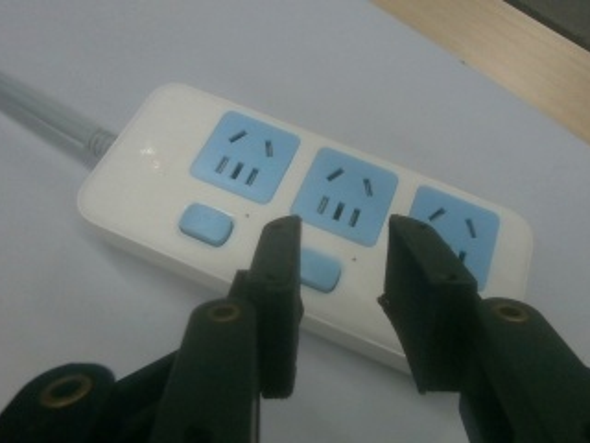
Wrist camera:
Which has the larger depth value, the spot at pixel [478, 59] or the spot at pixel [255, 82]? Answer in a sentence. It would be the spot at pixel [478, 59].
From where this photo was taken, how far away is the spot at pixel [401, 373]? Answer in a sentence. It's about 15.7 cm away.
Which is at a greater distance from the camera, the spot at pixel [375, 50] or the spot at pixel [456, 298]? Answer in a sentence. The spot at pixel [375, 50] is further away.
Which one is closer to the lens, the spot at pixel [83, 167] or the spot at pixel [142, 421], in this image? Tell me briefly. The spot at pixel [142, 421], it seems.
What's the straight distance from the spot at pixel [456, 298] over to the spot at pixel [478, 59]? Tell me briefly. Best guess: 23.7 cm.
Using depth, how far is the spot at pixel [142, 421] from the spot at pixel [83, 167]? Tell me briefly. Roughly 15.5 cm in a straight line.
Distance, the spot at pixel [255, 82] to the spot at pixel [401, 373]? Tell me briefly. ~15.8 cm
